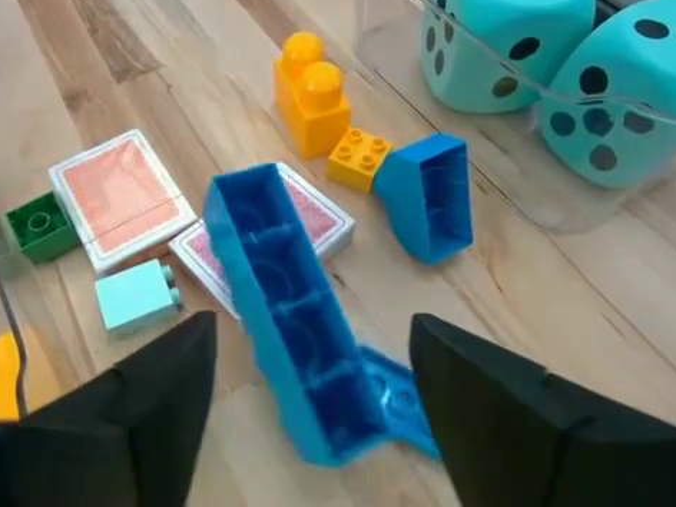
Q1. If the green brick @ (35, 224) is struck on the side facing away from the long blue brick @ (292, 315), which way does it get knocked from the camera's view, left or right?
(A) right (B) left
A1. A

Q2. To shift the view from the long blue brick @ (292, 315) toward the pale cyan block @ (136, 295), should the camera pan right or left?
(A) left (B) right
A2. A

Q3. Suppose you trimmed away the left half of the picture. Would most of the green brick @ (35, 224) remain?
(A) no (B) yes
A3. A

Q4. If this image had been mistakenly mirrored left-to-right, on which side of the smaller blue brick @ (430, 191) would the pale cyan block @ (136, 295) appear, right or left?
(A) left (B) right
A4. B

